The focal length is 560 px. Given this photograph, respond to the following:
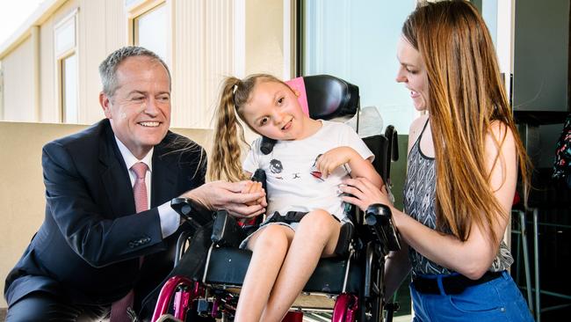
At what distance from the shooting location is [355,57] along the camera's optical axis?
122 inches

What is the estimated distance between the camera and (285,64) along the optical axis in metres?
3.70

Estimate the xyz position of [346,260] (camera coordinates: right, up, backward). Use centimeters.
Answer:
(15, -24, -137)

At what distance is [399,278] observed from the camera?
1.56 m

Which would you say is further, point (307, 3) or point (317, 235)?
point (307, 3)

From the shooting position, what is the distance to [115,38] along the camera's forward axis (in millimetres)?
6180

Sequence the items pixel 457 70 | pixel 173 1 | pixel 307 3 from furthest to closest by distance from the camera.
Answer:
1. pixel 173 1
2. pixel 307 3
3. pixel 457 70

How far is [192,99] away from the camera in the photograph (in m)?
4.52

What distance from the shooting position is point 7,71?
12273 mm

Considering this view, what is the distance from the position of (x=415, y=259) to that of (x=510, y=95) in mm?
1043

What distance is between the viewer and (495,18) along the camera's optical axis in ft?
7.08

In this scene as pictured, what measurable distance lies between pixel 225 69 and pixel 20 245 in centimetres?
173

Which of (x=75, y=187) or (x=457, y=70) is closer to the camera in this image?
(x=457, y=70)

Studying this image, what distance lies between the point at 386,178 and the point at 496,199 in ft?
1.61

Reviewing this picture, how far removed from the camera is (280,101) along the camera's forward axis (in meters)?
1.72

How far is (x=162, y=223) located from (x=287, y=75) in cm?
231

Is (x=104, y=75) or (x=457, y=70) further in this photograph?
(x=104, y=75)

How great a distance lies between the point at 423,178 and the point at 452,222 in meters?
0.18

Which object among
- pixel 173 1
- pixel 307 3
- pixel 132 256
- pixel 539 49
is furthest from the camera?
pixel 173 1

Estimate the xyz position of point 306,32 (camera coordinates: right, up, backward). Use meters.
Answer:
(0.13, 0.83, -3.68)

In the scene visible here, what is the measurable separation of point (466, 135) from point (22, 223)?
2.49 meters

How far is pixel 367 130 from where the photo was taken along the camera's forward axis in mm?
2855

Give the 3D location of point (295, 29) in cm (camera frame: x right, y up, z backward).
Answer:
(7, 86, -369)
